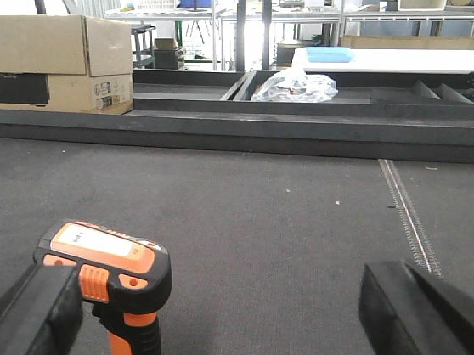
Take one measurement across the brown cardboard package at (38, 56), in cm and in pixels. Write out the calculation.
Physical size ≈ 22.0 cm
Edge pixels: (38, 15), (38, 109)
Apparent size = 109 - 15 = 94 px
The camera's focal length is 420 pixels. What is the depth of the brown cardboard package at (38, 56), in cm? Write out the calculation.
Depth = focal length * physical size / apparent size = 420 * 22.0 / 94 = 98.3 cm
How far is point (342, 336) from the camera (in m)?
0.474
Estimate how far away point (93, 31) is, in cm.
99.8
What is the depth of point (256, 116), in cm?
115.9
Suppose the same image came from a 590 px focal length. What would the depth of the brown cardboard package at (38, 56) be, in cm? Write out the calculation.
Depth = focal length * physical size / apparent size = 590 * 22.0 / 94 = 138.1 cm
